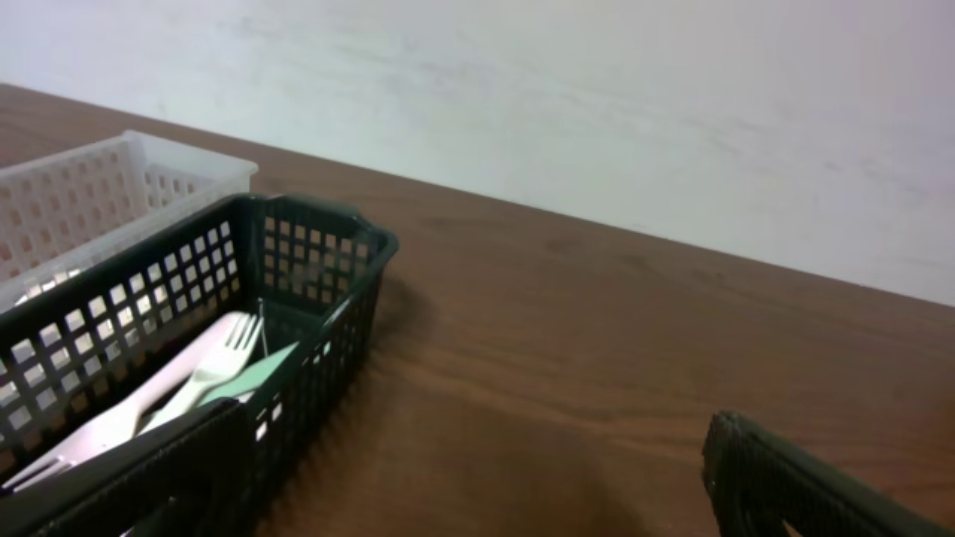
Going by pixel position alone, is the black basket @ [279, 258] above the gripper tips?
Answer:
yes
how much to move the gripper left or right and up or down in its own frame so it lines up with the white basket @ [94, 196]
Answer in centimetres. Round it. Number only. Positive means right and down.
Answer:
(-28, 3)
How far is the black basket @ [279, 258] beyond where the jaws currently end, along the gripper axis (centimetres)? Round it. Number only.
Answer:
26
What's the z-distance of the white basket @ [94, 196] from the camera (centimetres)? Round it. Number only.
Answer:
36
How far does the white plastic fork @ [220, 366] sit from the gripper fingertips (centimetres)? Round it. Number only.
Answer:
25
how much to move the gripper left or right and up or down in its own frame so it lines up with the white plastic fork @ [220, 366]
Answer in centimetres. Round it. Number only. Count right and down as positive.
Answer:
(-16, 11)
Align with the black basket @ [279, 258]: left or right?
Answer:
left
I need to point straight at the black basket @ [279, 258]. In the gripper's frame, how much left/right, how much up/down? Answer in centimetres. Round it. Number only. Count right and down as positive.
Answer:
(-14, 7)
